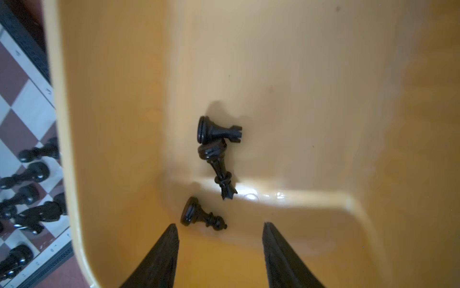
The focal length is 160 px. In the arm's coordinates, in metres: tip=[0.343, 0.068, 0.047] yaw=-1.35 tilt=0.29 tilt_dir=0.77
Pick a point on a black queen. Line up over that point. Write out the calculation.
Black queen: at (217, 169)
Spot straight below the gripper: (225, 200)
Error right in the image ~ -0.005 m
Error up in the image ~ 0.028 m
Image right, in the arm's axes = (cos(yaw), sin(yaw)) = (cos(-1.35), sin(-1.35)) = (0.219, -0.976)
Image up, in the arm's axes = (-sin(yaw), cos(yaw)) = (0.976, 0.219)
Move = error right * image right + error up * image up = -0.005 * (0.219, -0.976) + 0.028 * (0.976, 0.219) = (0.026, 0.011) m
Target = tip + move = (0.343, 0.068) + (0.026, 0.011) = (0.369, 0.079) m
Distance to move = sqrt(0.026**2 + 0.011**2) = 0.028 m
Lined up already (within 0.02 m)? 0.028 >= 0.02, so no
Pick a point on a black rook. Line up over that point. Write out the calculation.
Black rook: at (219, 130)
Spot straight below the gripper: (225, 200)
Error right in the image ~ -0.003 m
Error up in the image ~ 0.053 m
Image right, in the arm's axes = (cos(yaw), sin(yaw)) = (cos(-1.35), sin(-1.35)) = (0.219, -0.976)
Image up, in the arm's axes = (-sin(yaw), cos(yaw)) = (0.976, 0.219)
Move = error right * image right + error up * image up = -0.003 * (0.219, -0.976) + 0.053 * (0.976, 0.219) = (0.051, 0.015) m
Target = tip + move = (0.343, 0.068) + (0.051, 0.015) = (0.394, 0.083) m
Distance to move = sqrt(0.051**2 + 0.015**2) = 0.053 m
Lined up already (within 0.02 m)? 0.053 >= 0.02, so no
